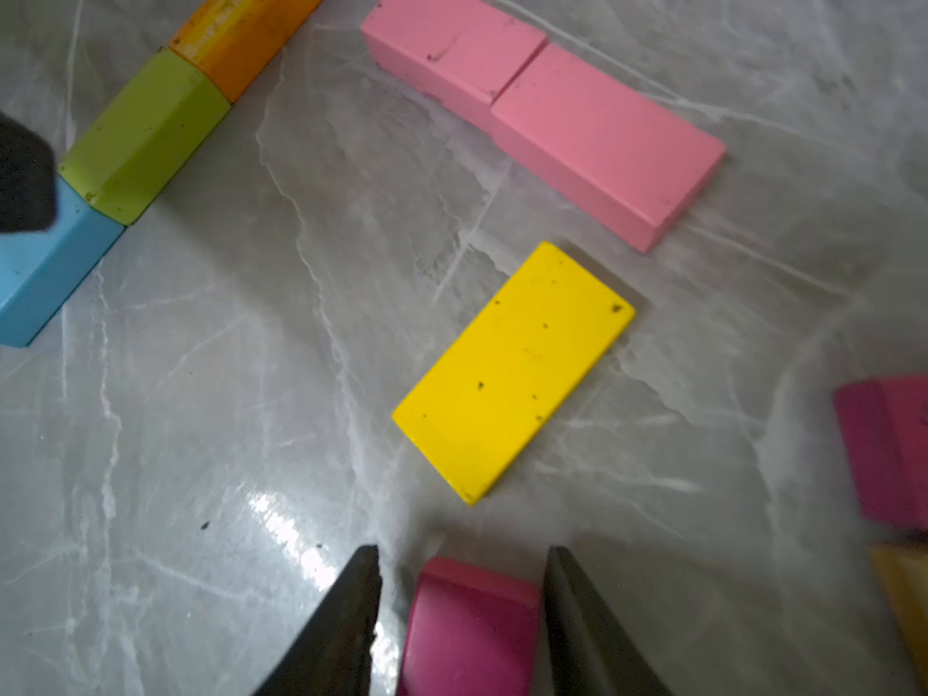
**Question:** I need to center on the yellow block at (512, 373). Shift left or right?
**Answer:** right

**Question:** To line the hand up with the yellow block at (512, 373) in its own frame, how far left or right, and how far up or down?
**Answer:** 12 millimeters to the right, 39 millimeters up

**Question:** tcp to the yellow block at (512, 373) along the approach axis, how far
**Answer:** 23 millimeters

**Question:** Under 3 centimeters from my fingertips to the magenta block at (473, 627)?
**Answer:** yes

